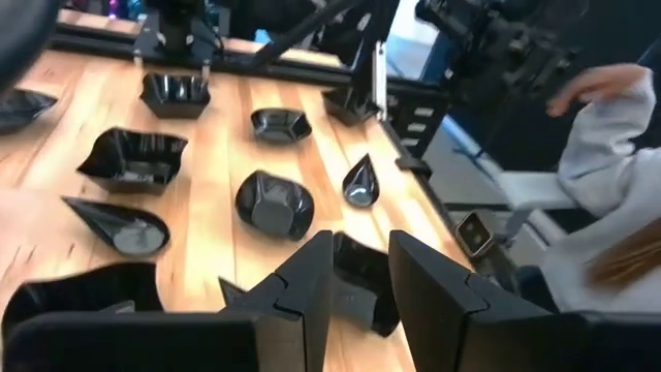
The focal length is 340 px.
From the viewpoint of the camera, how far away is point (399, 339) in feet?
1.00

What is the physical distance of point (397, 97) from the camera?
0.74 meters

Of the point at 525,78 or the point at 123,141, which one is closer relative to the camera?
the point at 123,141

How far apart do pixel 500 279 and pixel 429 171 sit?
0.21 metres

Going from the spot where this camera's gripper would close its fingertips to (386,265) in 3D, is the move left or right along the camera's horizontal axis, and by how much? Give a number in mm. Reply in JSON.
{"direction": "right", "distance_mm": 42}

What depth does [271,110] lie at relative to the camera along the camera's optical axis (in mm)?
503

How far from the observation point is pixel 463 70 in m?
0.73

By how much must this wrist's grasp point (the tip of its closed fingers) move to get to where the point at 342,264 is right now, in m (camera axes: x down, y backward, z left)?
(0.053, -0.215, 0.001)

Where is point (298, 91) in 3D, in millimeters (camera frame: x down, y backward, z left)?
(-187, -640, 64)

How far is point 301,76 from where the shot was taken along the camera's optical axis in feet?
2.17

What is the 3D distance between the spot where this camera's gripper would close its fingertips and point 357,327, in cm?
22.4

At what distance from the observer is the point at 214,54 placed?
61.7cm

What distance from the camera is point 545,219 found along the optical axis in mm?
2003

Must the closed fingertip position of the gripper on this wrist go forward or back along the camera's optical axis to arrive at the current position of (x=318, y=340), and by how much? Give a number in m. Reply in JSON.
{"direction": "back", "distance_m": 0.035}

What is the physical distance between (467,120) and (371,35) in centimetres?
216.8

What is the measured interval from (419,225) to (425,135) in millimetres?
438

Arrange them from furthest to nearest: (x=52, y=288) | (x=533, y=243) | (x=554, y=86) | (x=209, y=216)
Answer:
(x=533, y=243)
(x=554, y=86)
(x=209, y=216)
(x=52, y=288)

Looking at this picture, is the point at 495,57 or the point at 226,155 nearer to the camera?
the point at 226,155

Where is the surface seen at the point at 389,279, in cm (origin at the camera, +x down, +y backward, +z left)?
(8.6, -31.8, -5.4)

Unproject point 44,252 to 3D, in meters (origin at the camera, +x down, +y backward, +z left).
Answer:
(0.054, -0.281, 0.244)

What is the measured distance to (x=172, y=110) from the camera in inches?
18.15

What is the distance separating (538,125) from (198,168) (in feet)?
7.14

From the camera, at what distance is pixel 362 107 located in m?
0.62

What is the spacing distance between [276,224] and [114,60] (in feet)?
1.45

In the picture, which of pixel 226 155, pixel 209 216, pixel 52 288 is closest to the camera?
pixel 52 288

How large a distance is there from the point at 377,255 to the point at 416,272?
0.821 feet

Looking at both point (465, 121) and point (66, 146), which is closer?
point (66, 146)
